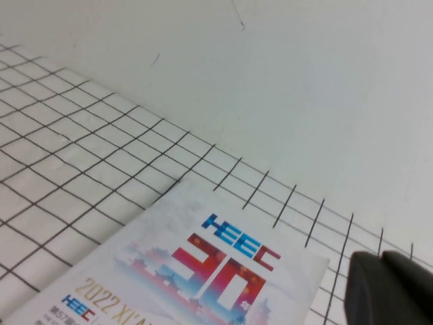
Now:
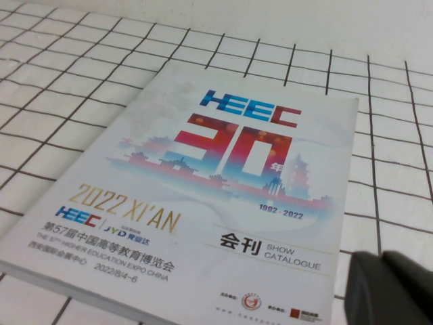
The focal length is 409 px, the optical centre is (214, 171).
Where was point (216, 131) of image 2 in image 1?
[207, 256]
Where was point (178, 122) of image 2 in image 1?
[179, 238]
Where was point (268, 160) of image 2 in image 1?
[240, 297]
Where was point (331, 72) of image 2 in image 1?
[317, 221]
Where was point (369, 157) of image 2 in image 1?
[323, 315]
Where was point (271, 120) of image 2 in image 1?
[254, 258]
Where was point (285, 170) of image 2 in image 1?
[251, 311]
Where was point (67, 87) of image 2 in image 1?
[101, 176]
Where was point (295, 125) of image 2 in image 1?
[272, 269]
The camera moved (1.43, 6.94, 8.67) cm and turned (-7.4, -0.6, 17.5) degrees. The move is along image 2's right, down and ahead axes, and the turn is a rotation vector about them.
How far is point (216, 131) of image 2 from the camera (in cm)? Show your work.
Same point in image 1: (207, 256)
Lens distortion: small
With the camera's turn undone = (207, 256) rotated by (7.4, 0.6, -17.5) degrees = (229, 200)
Disparity in y = 200 - 131 = 69 px
Pixels from centre = 200 - 171 = 29 px
Depth = (focal length × move down - pixels from centre × move ahead) / disparity = (409 × 6.94 - 29 × 8.67) / 69 = (2838.46 - 251.43) / 69 = 2587.03 / 69 = 37.5 cm
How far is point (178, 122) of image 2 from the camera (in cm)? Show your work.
Same point in image 1: (179, 238)
Lens distortion: small
With the camera's turn undone = (179, 238) rotated by (7.4, 0.6, -17.5) degrees = (197, 192)
Disparity in y = 192 - 122 = 70 px
Pixels from centre = 192 - 171 = 21 px
Depth = (focal length × move down - pixels from centre × move ahead) / disparity = (409 × 6.94 - 21 × 8.67) / 70 = (2838.46 - 182.07) / 70 = 2656.39 / 70 = 37.9 cm
